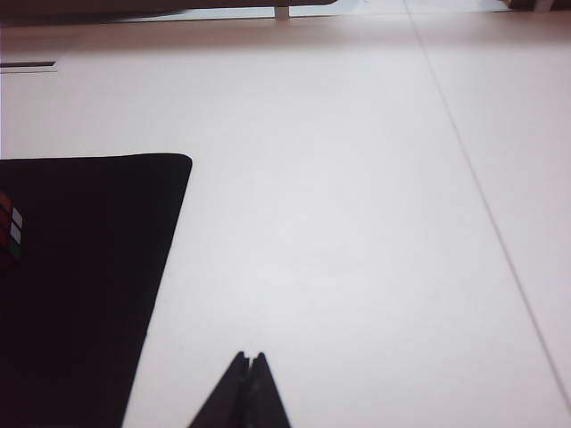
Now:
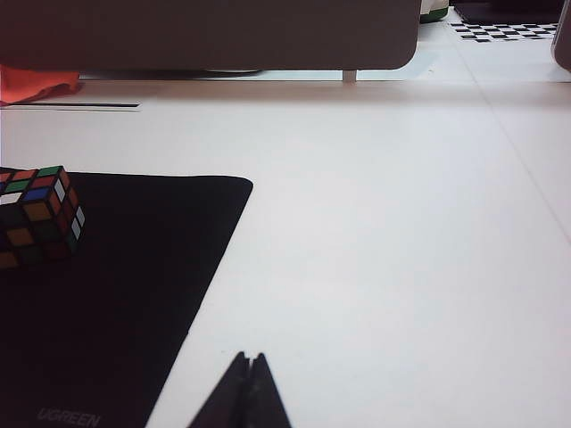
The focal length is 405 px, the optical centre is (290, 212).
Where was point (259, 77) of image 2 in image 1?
[185, 15]
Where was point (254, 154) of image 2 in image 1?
[190, 122]
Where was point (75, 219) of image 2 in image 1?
[12, 224]
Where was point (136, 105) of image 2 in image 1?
[53, 63]
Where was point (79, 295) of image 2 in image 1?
[34, 305]
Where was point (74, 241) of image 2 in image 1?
[16, 247]
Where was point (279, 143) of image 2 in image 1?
[215, 105]
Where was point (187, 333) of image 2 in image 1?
[146, 335]
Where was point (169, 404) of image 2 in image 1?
[140, 403]
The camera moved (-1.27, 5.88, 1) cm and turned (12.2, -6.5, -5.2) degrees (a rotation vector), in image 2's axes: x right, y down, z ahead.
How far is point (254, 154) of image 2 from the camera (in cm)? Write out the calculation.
In image 1: (190, 122)
Lens distortion: small
With the camera's turn undone = (190, 122) rotated by (-12.2, 6.5, 5.2) degrees = (244, 204)
Parallax in y = 204 − 154 = 50 px
Pixels from centre = 204 − 212 = -8 px
Depth = (focal length × move down − pixels from centre × move ahead) ÷ parallax = (405 × 5.88 − (-8) × 1) ÷ 50 = (2381.4 − (-8)) ÷ 50 = 2389.4 ÷ 50 = 47.8 cm
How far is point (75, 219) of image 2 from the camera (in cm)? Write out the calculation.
In image 1: (12, 224)
Lens distortion: small
With the camera's turn undone = (12, 224) rotated by (-12.2, 6.5, 5.2) degrees = (66, 286)
Parallax in y = 286 − 219 = 67 px
Pixels from centre = 286 − 212 = 74 px
Depth = (focal length × move down − pixels from centre × move ahead) ÷ parallax = (405 × 5.88 − 74 × 1) ÷ 67 = (2381.4 − 74) ÷ 67 = 2307.4 ÷ 67 = 34.4 cm
